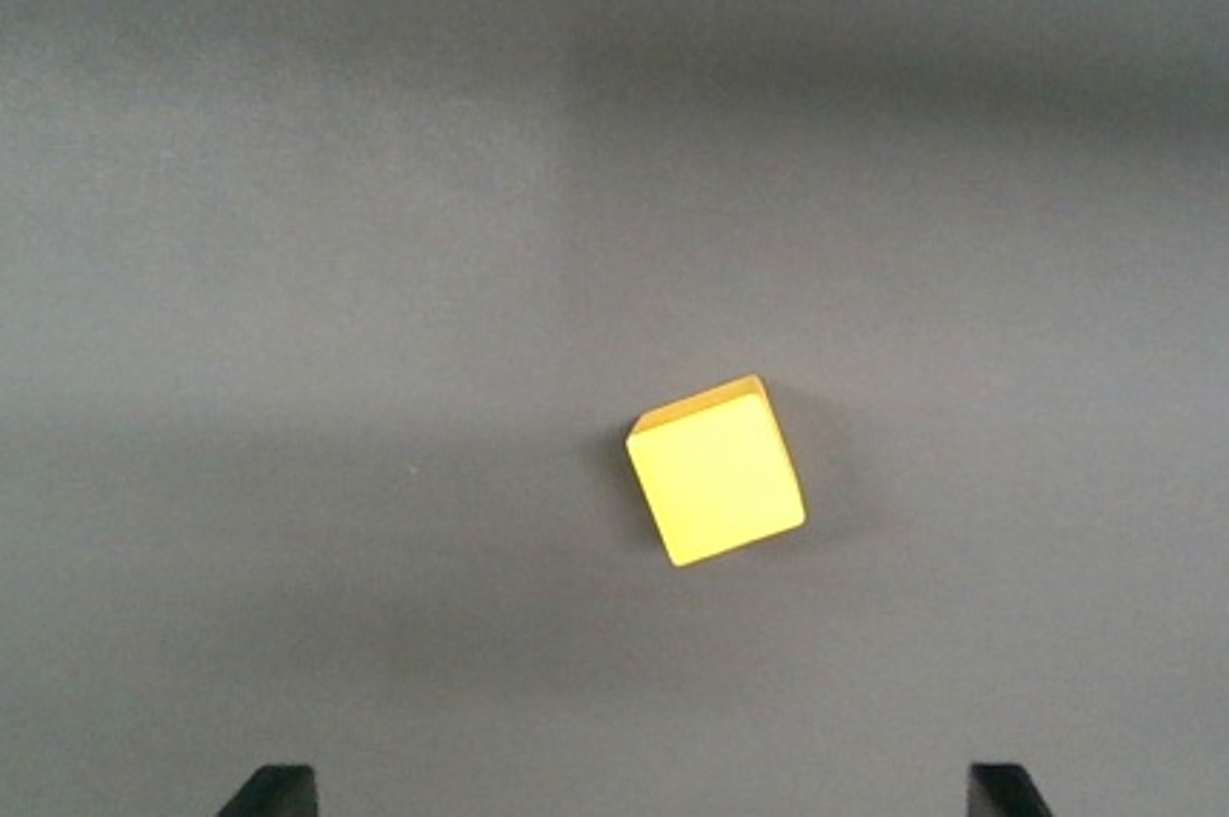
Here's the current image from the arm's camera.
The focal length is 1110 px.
Confirm or deny: the block is wider than 2 cm. yes
